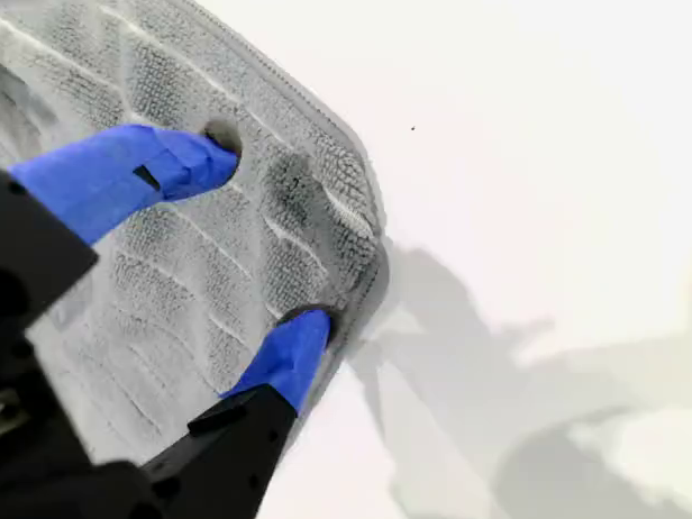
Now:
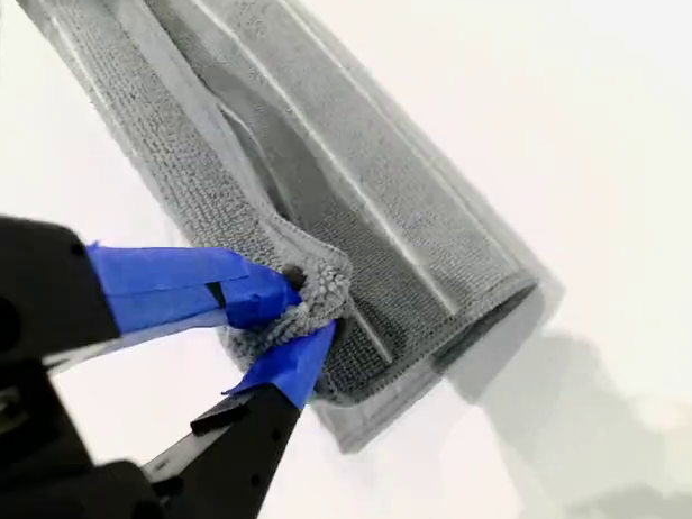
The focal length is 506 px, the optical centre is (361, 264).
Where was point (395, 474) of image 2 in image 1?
[316, 503]
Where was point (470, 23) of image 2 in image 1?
out of view
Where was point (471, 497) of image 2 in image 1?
[396, 517]
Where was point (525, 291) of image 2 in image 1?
moved
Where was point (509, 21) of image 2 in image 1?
out of view
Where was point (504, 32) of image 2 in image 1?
out of view
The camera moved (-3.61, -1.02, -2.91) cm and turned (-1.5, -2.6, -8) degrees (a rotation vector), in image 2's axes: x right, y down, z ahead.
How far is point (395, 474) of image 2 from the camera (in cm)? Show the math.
Match in image 1: (316, 503)
Lens distortion: small
Without the rotation = (316, 503) rotated by (1.5, 2.6, 8) degrees = (308, 479)
Parallax in x = 308 − 395 = -87 px
Pixels from centre = 308 − 361 = -53 px
Depth = (focal length × move right − pixels from centre × move ahead) ÷ parallax = (506 × (-3.61) − (-53) × (-2.91)) ÷ (-87) = (-1826.66 − 154.23) ÷ (-87) = -1980.89 ÷ (-87) = 22.8 cm
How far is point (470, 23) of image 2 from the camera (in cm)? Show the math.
Match in image 1: out of view, so can't triangulate
Depth ≈ 18.1 cm
